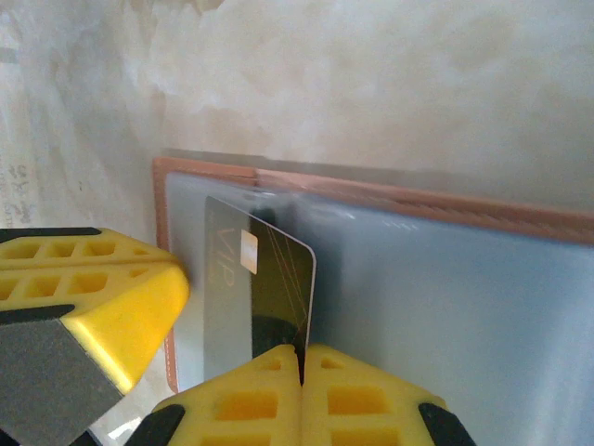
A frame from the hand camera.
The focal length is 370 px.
Query: What's the distance from my viewpoint to the surface at (558, 328) (centimetres)? Reply in plain English.
Result: The surface at (558, 328) appears at a camera distance of 6.2 cm.
Query: How long would a straight line from the surface at (456, 294) to the surface at (373, 160) be (centimetres)? Reply in plain English.
Result: Taking depth into account, the surface at (456, 294) and the surface at (373, 160) are 3.5 cm apart.
Query: I'm wondering how far the surface at (262, 202) is from the silvery-grey glossy VIP card at (251, 289). Report lengths in centimetres. Reply in plain English.
Result: A straight line from the silvery-grey glossy VIP card at (251, 289) to the surface at (262, 202) would be 2.5 cm long.
